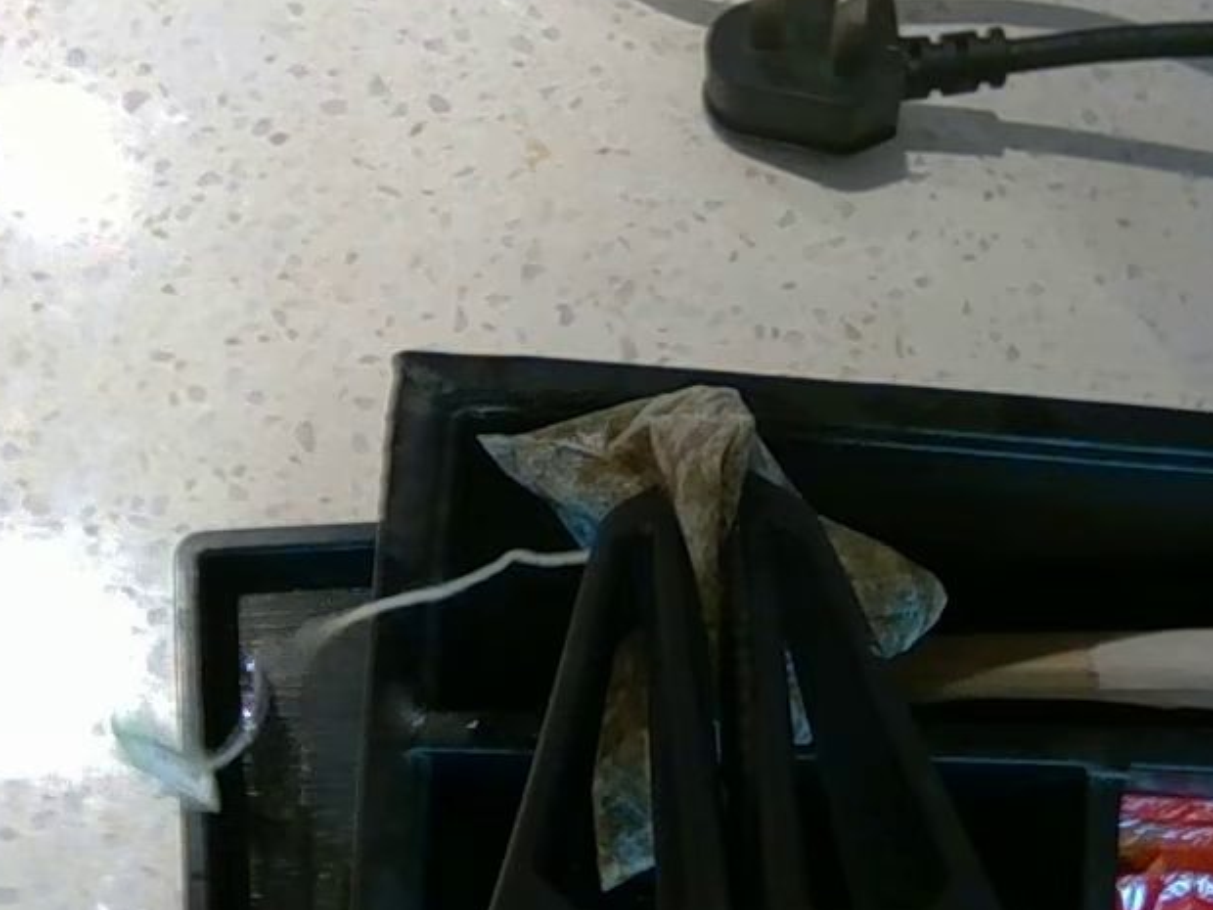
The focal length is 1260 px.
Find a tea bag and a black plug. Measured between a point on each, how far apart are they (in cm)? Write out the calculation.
Tea bag: at (672, 441), depth ≈ 12.1 cm
Black plug: at (803, 49), depth ≈ 25.0 cm
Difference in the image plane ≈ 9.6 cm
Depth difference = 25.0 - 12.1 = 12.9 cm
Distance = sqrt(difference in the image plane^2 + depth difference^2) = sqrt(9.6^2 + 12.9^2) = 16.1 cm
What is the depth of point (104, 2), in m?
0.253
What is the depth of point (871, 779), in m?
0.092
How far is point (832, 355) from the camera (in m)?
0.253
